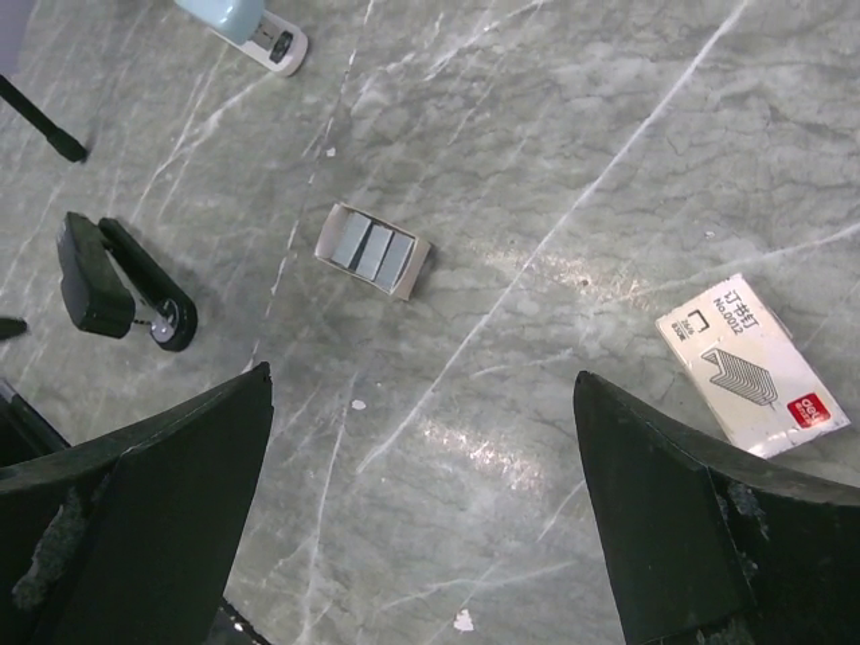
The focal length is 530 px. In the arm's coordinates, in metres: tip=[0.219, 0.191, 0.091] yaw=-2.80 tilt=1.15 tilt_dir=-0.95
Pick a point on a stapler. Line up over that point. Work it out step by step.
Stapler: pixel (117, 292)
Going straight down, the gripper lands at: (535, 397)
Gap right in the image ≈ -0.235 m
Gap up in the image ≈ 0.064 m
Image right, in the arm's axes = (cos(yaw), sin(yaw)) = (cos(-2.80), sin(-2.80)) = (-0.942, -0.335)
Image up, in the arm's axes = (-sin(yaw), cos(yaw)) = (0.335, -0.942)
Move = gap right × image right + gap up × image up = -0.235 × (-0.942, -0.335) + 0.064 × (0.335, -0.942) = (0.243, 0.018) m
New position = tip + move = (0.219, 0.191) + (0.243, 0.018) = (0.462, 0.209) m
Distance to move = √(0.243² + 0.018²) = 0.244 m
Lined up before the move (within 0.02 m)? 0.244 ≥ 0.02, so no
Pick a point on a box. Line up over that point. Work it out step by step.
Box: pixel (771, 406)
Going straight down, the gripper lands at: (535, 397)
Gap right in the image ≈ 0.083 m
Gap up in the image ≈ -0.005 m
Image right, in the arm's axes = (cos(yaw), sin(yaw)) = (cos(-2.80), sin(-2.80)) = (-0.942, -0.335)
Image up, in the arm's axes = (-sin(yaw), cos(yaw)) = (0.335, -0.942)
Move = gap right × image right + gap up × image up = 0.083 × (-0.942, -0.335) + (-0.005) × (0.335, -0.942) = (-0.080, -0.023) m
New position = tip + move = (0.219, 0.191) + (-0.080, -0.023) = (0.139, 0.168) m
Distance to move = √((-0.080)² + (-0.023)²) = 0.083 m
Lined up before the move (within 0.02 m)? 0.083 ≥ 0.02, so no
